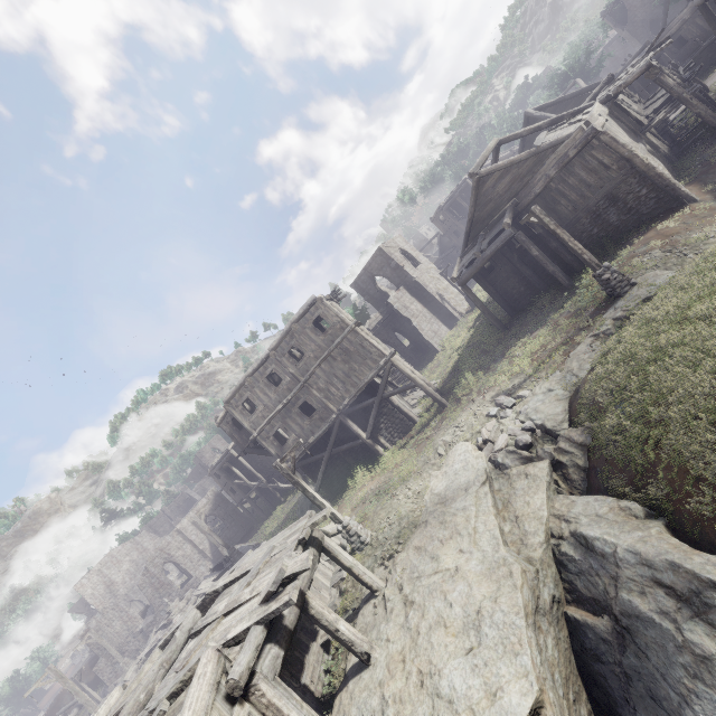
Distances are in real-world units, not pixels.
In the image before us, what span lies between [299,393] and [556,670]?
17.4 meters

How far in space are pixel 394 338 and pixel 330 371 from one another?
16.4m

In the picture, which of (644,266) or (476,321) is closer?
(644,266)

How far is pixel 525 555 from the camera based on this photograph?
28.1ft

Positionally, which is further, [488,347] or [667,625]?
[488,347]

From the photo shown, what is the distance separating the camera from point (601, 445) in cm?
962

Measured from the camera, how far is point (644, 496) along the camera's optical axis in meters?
7.69

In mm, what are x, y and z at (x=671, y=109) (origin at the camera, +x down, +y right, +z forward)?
(-12700, 16011, 18266)

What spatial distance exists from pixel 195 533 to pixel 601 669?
50.1 metres

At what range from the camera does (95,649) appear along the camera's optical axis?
4197 centimetres

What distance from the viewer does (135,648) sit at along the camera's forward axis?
4012 cm

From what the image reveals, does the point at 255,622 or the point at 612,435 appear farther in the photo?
the point at 612,435

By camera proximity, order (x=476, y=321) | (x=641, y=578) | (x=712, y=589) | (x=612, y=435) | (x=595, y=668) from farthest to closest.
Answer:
(x=476, y=321)
(x=612, y=435)
(x=595, y=668)
(x=641, y=578)
(x=712, y=589)

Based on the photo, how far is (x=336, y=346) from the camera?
21.5 meters

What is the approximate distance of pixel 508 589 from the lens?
7320 mm

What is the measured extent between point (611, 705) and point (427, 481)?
892cm

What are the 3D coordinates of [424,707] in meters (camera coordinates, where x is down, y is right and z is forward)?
(6.32, 1.20, 6.48)

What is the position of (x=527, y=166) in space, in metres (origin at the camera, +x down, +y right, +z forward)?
(-10.01, 8.84, 18.67)

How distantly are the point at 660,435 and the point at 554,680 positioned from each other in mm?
5326

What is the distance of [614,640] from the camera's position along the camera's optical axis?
6.70 meters

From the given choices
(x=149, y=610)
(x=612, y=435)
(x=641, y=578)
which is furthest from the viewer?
(x=149, y=610)

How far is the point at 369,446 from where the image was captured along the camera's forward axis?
71.0 feet

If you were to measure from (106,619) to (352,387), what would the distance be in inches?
2093
